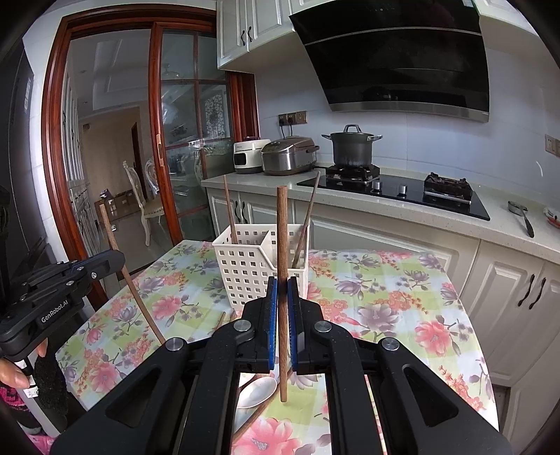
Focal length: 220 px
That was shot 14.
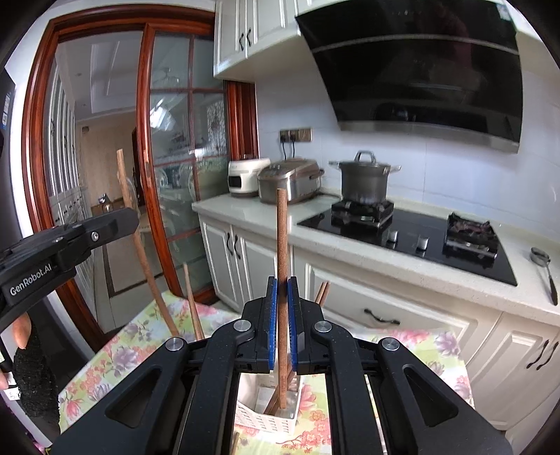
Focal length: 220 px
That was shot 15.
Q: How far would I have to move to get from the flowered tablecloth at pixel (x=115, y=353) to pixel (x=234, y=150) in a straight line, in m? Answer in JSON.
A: {"estimate_m": 1.490}
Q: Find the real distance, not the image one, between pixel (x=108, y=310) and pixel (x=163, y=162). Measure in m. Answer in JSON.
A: {"estimate_m": 1.428}
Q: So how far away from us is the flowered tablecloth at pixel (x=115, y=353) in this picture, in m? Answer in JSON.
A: {"estimate_m": 0.334}
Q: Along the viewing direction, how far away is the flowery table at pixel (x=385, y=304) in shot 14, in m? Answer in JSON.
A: {"estimate_m": 0.368}
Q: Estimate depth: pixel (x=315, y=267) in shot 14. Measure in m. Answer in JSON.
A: {"estimate_m": 0.516}
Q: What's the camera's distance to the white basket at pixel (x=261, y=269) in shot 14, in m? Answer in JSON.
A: {"estimate_m": 0.337}
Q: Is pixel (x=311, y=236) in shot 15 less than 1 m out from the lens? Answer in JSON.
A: {"estimate": true}
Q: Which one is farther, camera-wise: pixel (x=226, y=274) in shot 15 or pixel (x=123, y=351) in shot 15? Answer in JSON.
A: {"estimate": "pixel (x=226, y=274) in shot 15"}
